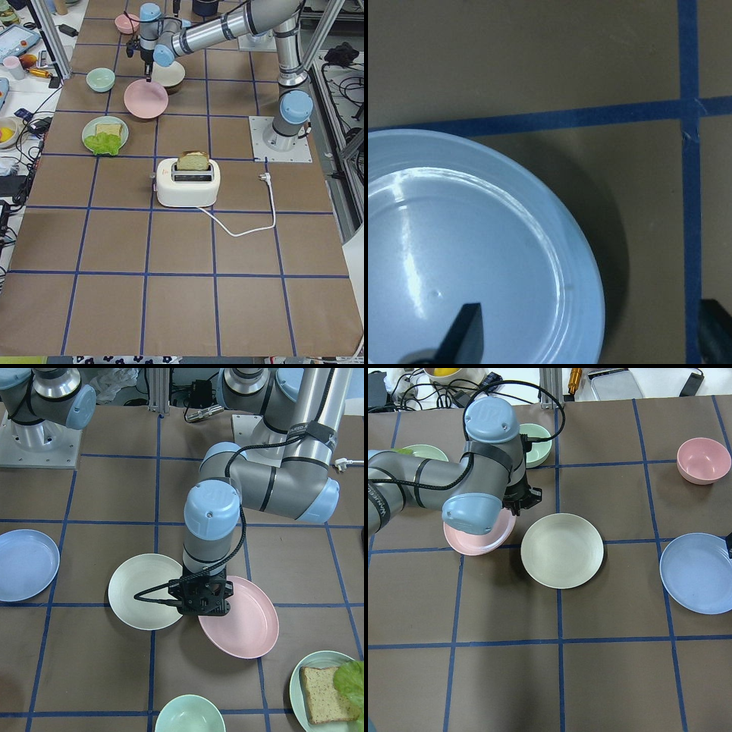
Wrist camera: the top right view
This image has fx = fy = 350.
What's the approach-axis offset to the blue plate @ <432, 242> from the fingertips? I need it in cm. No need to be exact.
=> Roughly 5 cm
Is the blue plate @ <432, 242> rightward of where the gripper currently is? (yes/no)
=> No
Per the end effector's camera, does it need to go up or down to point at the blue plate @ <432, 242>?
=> Up
